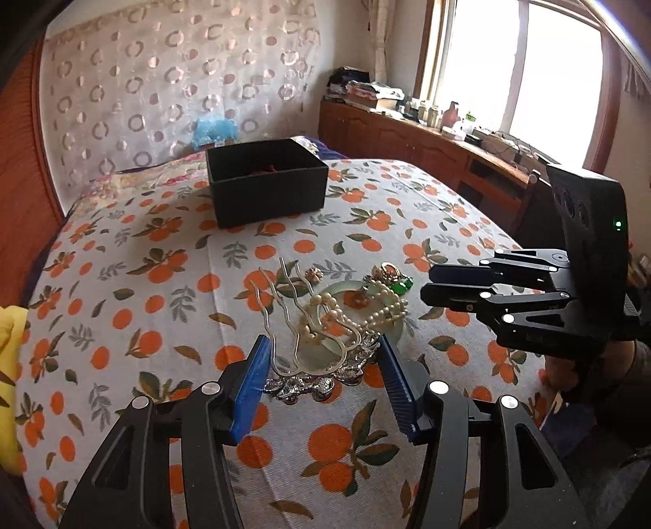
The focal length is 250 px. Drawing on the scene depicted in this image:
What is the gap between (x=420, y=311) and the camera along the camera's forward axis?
0.670ft

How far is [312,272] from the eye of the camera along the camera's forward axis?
0.720 ft

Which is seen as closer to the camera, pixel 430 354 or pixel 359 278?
pixel 430 354

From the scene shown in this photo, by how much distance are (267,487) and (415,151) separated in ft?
5.413

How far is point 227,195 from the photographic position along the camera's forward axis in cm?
22.4

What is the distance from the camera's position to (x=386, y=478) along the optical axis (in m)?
0.110

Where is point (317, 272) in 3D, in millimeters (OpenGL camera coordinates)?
(-6, 4, -221)

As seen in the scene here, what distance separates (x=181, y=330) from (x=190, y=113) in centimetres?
207.3

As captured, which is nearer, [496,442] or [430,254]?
[496,442]

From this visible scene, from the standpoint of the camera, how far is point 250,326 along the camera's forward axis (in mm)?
176

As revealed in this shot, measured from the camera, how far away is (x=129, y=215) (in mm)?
259

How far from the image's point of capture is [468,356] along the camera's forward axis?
0.576 feet

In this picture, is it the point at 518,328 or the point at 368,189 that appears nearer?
the point at 518,328

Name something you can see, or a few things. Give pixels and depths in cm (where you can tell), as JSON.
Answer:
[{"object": "pearl necklace", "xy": [382, 313]}, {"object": "open black box", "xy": [267, 183], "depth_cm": 23.6}, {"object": "pale green bangle", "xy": [344, 286]}, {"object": "silver hair comb", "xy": [309, 366], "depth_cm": 16.2}, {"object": "orange-print cloth", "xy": [142, 285], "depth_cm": 18.6}]

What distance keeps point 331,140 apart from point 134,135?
5.561ft

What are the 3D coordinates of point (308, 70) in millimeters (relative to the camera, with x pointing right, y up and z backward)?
(-144, 1777, -1610)

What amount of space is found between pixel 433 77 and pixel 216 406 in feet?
7.505

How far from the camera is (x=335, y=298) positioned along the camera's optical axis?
20.4cm
